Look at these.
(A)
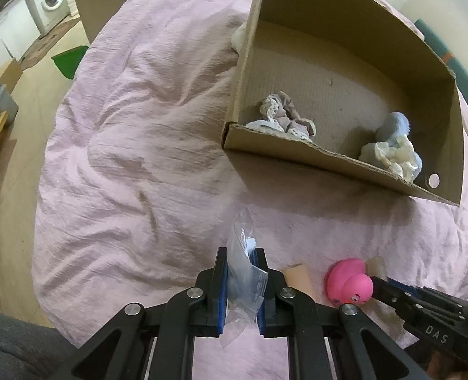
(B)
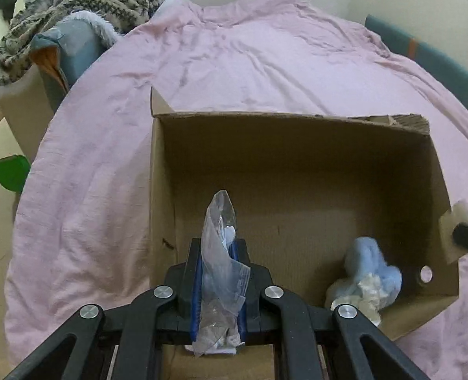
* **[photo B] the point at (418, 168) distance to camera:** 222 millimetres
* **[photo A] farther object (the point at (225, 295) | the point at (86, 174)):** the point at (86, 174)
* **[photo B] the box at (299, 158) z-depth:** 240 millimetres
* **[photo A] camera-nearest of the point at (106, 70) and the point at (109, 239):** the point at (109, 239)
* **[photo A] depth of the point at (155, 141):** 169 millimetres
